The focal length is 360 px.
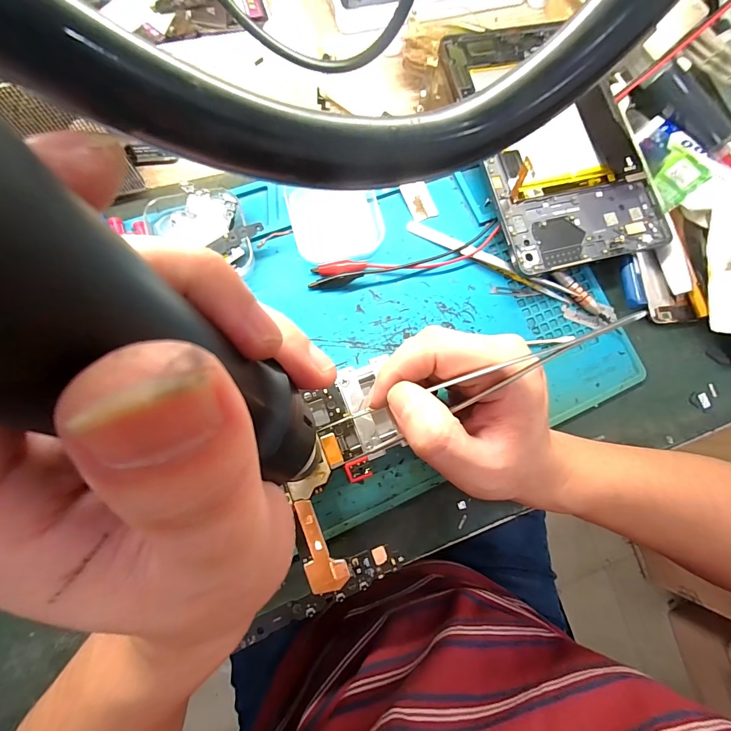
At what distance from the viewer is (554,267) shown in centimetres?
26.4

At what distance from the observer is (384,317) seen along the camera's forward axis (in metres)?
0.260

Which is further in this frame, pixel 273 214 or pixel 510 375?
pixel 273 214

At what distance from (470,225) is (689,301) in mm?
183

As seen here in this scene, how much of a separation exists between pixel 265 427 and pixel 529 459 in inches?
5.33

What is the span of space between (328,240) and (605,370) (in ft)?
0.748

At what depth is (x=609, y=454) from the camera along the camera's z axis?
0.217 metres

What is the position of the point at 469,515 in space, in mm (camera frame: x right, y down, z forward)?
(71, 101, 244)

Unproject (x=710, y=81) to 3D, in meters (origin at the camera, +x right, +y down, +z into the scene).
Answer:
(0.301, -0.248, 0.314)

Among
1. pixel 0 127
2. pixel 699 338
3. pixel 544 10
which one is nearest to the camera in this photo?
pixel 0 127

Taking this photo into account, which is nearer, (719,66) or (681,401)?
(681,401)

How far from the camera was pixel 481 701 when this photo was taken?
0.745 feet

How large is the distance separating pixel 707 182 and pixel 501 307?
0.190 m

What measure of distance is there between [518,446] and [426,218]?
18.7 cm

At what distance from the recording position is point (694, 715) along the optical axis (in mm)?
192

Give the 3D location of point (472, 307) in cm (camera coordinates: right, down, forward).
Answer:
(8.0, -4.4, 26.9)

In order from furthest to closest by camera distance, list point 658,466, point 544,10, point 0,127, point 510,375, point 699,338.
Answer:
1. point 544,10
2. point 699,338
3. point 658,466
4. point 510,375
5. point 0,127

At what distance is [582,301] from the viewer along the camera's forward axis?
0.273 m

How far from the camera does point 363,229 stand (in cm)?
26.5

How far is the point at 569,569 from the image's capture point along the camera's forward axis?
1.017 meters

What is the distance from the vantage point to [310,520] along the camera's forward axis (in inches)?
8.08

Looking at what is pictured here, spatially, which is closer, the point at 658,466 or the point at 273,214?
the point at 658,466

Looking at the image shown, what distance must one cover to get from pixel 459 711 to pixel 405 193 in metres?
0.349
